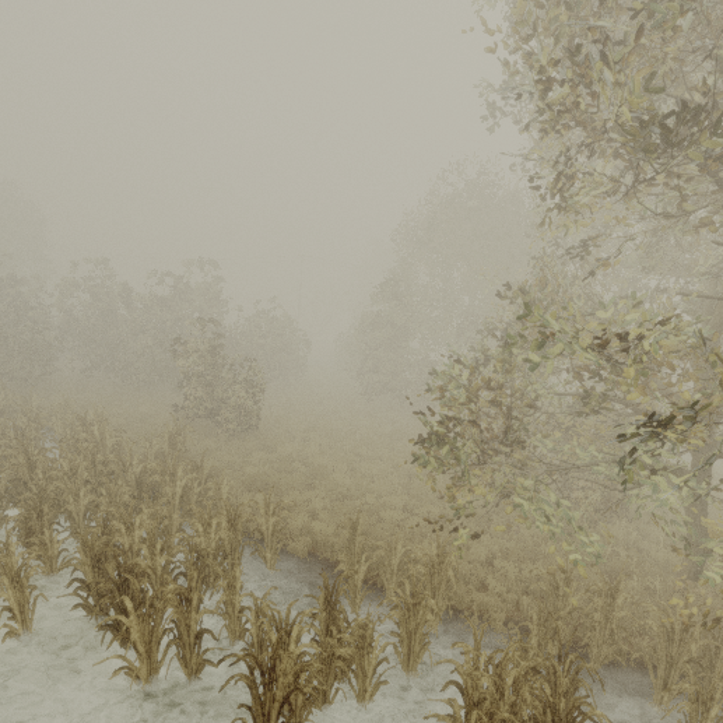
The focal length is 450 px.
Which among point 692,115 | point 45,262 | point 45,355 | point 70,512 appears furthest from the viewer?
point 45,262

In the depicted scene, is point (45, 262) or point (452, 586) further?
point (45, 262)

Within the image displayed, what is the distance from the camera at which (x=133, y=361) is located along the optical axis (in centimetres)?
2366

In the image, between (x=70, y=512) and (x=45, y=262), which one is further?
(x=45, y=262)

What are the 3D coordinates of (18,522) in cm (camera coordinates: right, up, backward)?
(-678, -321, -871)

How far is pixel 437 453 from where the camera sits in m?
7.61

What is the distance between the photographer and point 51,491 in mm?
10166

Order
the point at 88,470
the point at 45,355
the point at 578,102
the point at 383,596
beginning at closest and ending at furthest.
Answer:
the point at 578,102, the point at 383,596, the point at 88,470, the point at 45,355

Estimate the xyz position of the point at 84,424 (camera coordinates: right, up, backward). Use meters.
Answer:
(-8.33, -1.94, -13.40)

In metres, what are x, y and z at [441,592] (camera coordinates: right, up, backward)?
(1.32, -3.84, -7.21)

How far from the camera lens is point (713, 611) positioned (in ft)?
26.0

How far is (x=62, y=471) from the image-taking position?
9673 mm

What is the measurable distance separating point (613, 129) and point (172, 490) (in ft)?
34.0

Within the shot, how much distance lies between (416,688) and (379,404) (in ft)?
62.1

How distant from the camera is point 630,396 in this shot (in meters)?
4.17

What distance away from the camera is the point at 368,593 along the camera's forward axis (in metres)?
8.31

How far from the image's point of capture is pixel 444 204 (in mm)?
22859

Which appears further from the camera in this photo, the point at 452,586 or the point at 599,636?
the point at 452,586

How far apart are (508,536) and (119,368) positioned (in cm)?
2220

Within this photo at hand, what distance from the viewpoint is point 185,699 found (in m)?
6.05

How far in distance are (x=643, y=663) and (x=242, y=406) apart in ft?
43.3

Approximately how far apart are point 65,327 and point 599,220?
87.2ft
